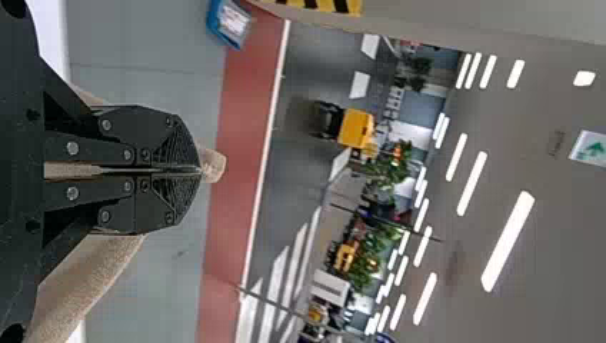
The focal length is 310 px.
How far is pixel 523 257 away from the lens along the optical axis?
307.4cm

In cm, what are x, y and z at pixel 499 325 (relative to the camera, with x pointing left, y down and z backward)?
(-200.8, 158.7, -313.4)

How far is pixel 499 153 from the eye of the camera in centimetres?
476.3

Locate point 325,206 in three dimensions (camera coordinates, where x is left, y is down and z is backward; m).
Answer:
(-0.500, 0.828, -7.076)

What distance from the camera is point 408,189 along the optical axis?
46.824ft

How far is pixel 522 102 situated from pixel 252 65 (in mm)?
4128

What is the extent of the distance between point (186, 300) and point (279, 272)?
8.945 ft

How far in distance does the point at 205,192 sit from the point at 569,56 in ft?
7.79

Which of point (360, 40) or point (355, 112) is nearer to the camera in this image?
point (355, 112)

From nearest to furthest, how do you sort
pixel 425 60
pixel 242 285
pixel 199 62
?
pixel 199 62, pixel 242 285, pixel 425 60

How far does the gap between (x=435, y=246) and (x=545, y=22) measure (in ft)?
21.65

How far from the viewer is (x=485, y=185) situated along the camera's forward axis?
4962 millimetres

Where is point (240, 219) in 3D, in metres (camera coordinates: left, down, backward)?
(0.605, 0.477, -3.005)

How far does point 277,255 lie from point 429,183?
8.04 m

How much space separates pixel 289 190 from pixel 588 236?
10.063ft

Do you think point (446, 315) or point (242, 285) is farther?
point (446, 315)

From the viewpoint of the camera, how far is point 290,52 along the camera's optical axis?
298.1 cm

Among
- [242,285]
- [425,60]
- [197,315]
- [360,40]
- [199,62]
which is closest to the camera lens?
[199,62]

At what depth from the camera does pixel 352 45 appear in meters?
5.34

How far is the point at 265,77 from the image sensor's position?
2646mm

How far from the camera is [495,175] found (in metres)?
4.66

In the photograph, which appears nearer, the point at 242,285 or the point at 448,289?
the point at 242,285

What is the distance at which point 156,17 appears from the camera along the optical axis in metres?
1.43
